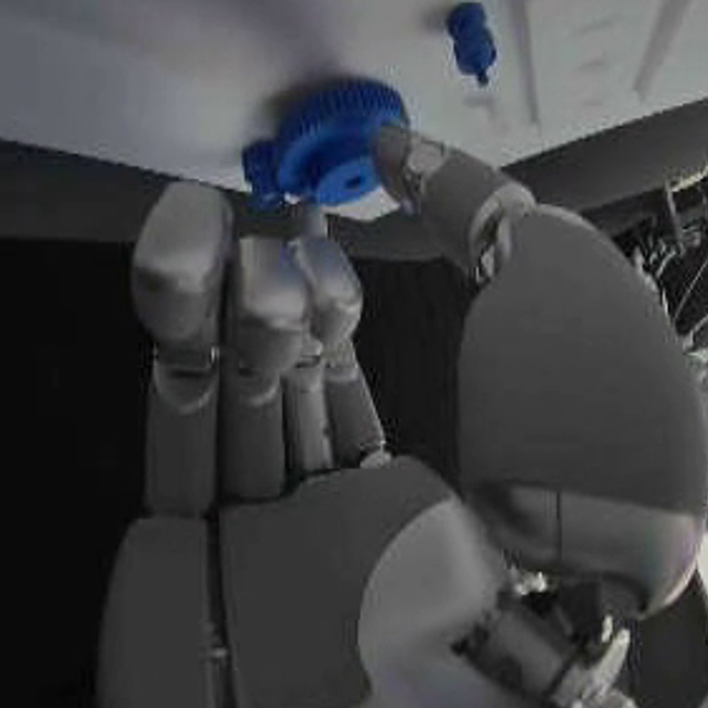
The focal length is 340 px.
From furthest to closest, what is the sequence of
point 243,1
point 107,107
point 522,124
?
1. point 522,124
2. point 107,107
3. point 243,1

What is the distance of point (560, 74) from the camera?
103 mm

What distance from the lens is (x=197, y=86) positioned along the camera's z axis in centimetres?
9.4

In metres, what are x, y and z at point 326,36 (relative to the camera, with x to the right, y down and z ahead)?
(-0.011, -0.078, 0.085)

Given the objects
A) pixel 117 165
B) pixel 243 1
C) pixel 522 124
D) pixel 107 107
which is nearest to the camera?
pixel 243 1

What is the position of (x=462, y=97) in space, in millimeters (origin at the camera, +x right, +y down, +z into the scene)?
(49, -93, 129)

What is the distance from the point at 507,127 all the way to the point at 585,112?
0.165 feet

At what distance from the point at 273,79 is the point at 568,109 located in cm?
14.9

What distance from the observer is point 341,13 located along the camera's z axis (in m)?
0.078

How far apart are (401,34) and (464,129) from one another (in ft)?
0.280

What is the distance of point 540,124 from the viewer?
0.482ft

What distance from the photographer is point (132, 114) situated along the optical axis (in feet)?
0.316

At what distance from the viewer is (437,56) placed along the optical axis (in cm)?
10.1

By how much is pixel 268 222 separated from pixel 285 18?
7.23 inches

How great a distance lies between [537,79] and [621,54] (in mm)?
41

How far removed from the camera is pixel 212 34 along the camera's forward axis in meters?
0.075

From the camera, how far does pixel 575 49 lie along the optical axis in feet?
0.284

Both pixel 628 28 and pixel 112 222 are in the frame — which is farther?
pixel 112 222

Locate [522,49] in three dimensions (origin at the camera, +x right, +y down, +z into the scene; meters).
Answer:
(0.063, -0.090, 0.094)

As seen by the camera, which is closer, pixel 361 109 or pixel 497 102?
pixel 361 109

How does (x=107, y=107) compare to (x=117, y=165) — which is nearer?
(x=107, y=107)

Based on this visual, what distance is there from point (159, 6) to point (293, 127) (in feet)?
0.201

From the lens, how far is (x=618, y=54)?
0.088 m
